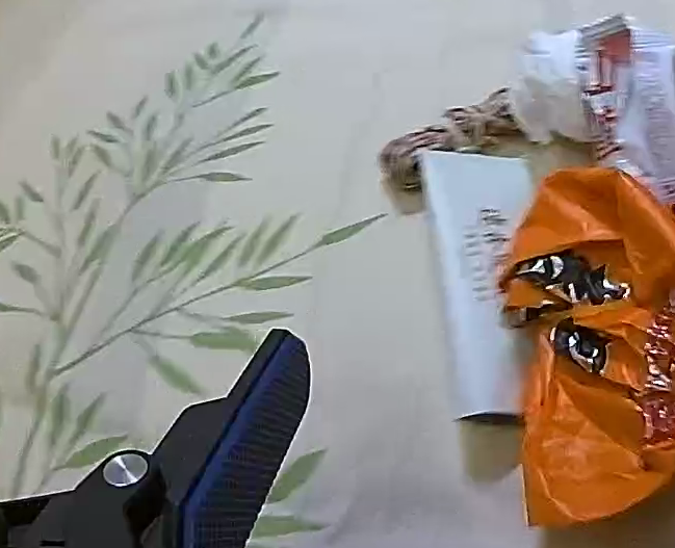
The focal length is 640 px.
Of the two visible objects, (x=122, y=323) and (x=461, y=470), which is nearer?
(x=461, y=470)

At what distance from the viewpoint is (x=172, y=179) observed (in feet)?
0.757

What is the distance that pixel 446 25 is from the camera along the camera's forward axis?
253 millimetres

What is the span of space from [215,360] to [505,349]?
3.21 inches

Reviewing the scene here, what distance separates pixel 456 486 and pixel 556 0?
21.1cm

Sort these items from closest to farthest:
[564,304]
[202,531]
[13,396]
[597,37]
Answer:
[202,531], [564,304], [597,37], [13,396]

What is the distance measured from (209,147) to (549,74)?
0.128 metres

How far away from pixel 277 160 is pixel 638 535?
165mm

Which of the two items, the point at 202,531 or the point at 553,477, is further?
the point at 553,477

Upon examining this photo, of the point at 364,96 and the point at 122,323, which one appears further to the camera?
the point at 364,96

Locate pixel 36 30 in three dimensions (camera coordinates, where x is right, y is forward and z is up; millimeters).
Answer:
(-195, 344, 135)

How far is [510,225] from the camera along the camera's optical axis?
0.566 feet

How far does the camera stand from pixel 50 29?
0.338m

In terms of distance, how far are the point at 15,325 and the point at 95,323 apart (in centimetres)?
3.6

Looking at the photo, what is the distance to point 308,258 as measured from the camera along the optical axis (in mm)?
195

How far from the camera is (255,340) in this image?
0.181m

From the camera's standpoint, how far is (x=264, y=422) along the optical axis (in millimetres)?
104

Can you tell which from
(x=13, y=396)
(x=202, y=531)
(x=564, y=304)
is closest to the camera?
(x=202, y=531)

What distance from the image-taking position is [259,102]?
247 mm

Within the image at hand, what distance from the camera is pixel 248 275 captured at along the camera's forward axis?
196mm

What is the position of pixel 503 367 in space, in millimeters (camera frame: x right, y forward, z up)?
(38, 145, -22)

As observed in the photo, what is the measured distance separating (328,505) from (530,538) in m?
0.048

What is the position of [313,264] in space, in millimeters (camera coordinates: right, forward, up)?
(-7, 192, 3)
